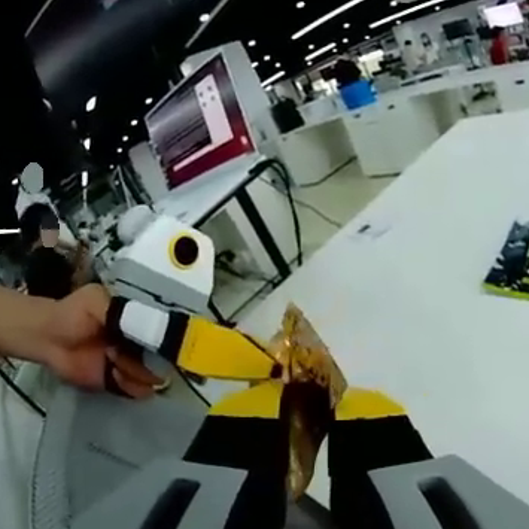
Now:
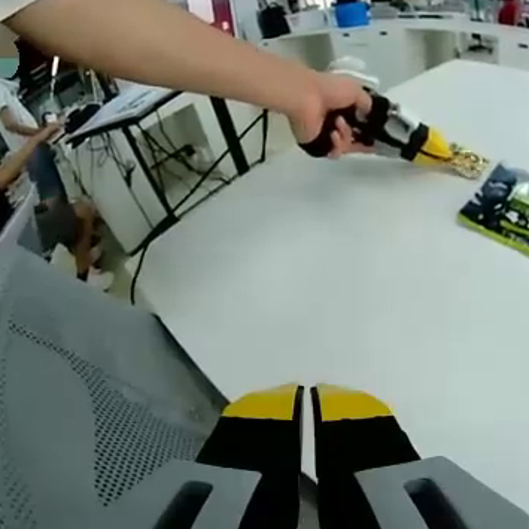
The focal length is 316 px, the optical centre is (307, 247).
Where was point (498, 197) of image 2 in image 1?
[518, 256]
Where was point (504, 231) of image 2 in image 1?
[528, 288]
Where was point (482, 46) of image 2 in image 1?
[484, 93]
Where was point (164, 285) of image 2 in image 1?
[225, 388]
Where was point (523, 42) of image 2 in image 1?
[519, 78]
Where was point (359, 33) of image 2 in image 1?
[369, 111]
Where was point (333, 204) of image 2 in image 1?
[370, 297]
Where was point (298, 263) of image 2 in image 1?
[346, 356]
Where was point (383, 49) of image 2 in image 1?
[395, 123]
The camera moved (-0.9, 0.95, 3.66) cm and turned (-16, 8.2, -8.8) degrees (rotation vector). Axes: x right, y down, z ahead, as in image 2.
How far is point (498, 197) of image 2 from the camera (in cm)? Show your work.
In image 1: (518, 256)
Lens distortion: too large to triangulate
Depth: about 30.9 cm
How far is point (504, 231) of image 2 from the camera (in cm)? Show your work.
In image 1: (528, 288)
Lens distortion: too large to triangulate
Depth: about 27.3 cm
